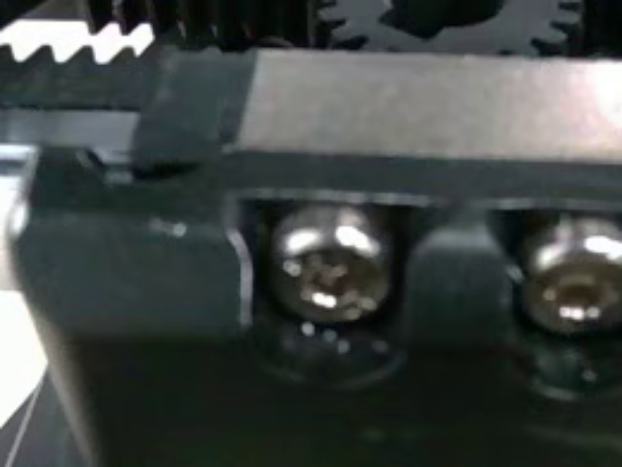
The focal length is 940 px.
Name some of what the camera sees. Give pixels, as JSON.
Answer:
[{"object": "black carriage block", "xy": [475, 339]}]

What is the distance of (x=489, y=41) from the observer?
2.09 inches

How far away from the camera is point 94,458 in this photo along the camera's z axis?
0.05 meters

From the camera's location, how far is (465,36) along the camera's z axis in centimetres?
5.3

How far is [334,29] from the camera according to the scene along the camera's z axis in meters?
0.05

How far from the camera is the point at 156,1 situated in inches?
2.62
